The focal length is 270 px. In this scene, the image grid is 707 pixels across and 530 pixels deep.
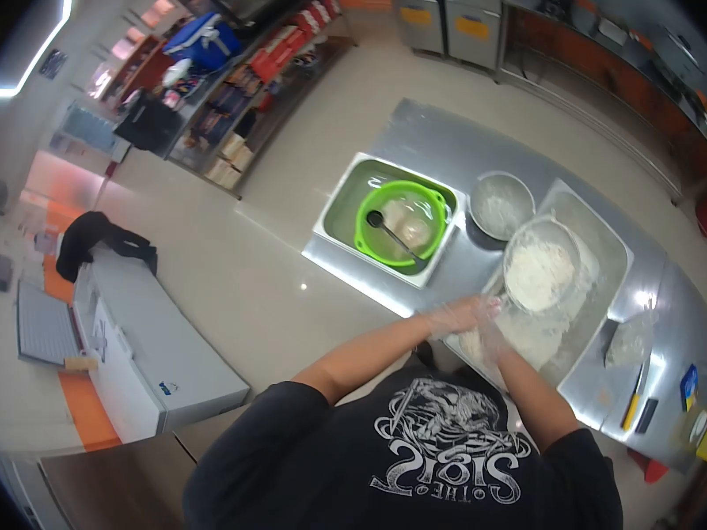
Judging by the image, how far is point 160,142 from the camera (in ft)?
4.318

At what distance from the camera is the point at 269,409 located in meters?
0.305

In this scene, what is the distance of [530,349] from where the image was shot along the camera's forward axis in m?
0.627

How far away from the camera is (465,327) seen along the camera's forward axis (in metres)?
0.500

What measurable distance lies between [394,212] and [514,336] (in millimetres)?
495

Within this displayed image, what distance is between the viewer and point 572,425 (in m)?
0.309

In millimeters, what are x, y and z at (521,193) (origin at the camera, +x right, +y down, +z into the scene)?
(503, -219, 683)

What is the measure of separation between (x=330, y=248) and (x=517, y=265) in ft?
1.812

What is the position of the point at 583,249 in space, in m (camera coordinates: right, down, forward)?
(0.718, -0.052, 0.617)

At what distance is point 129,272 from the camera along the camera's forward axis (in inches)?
82.11

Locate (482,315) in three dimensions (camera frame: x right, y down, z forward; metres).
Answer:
(0.256, 0.101, 0.489)

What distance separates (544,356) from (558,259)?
0.954 ft

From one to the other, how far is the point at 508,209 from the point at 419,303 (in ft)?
1.273

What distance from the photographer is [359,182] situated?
2.482 feet

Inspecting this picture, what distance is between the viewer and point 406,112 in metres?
0.885

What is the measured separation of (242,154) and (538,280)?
2.159 metres

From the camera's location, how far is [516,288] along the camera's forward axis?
53.7 centimetres
